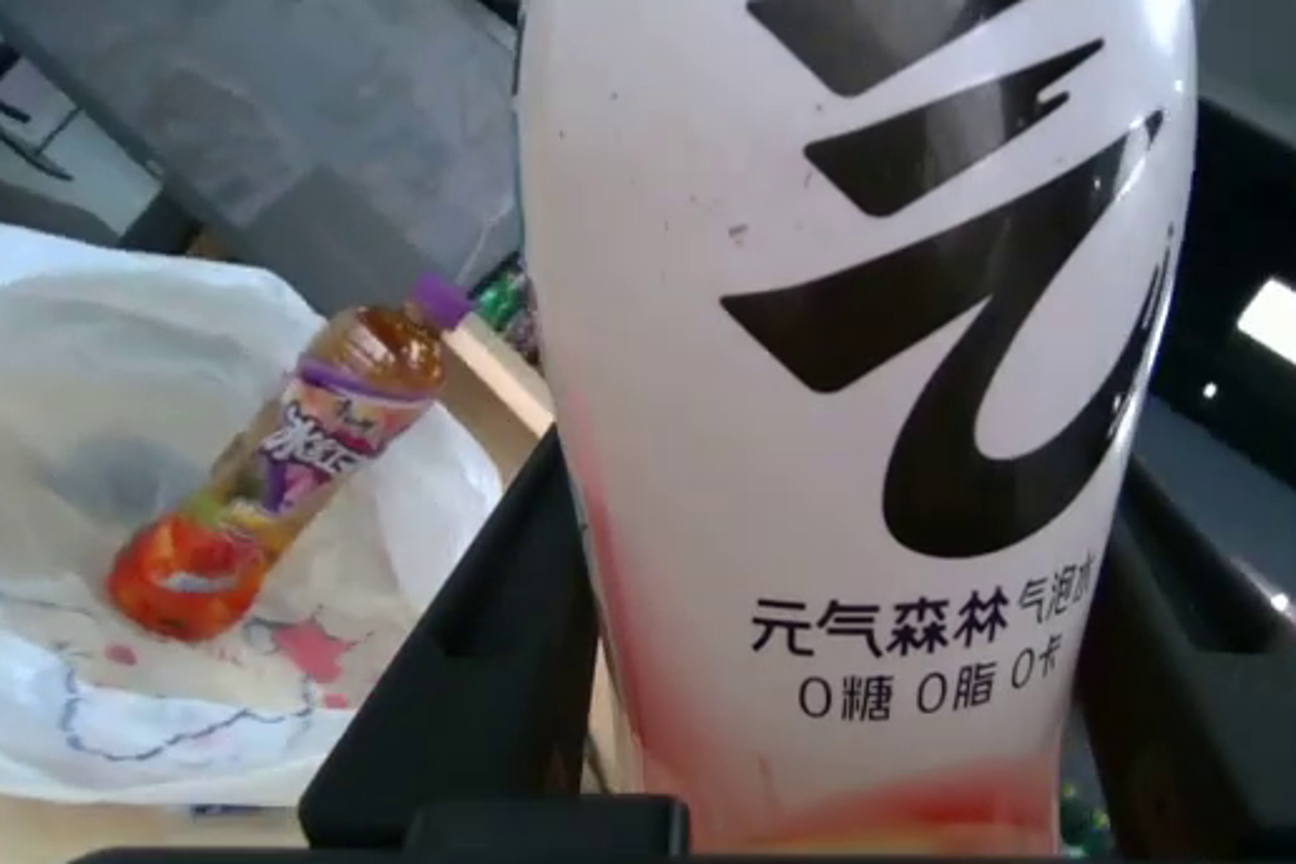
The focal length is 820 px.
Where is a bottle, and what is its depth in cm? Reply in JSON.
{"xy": [362, 383], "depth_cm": 40.1}
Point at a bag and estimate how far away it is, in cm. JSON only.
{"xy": [129, 345], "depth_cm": 42.7}
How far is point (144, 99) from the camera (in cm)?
66.6
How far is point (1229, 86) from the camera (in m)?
3.24
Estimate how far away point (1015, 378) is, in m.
0.07
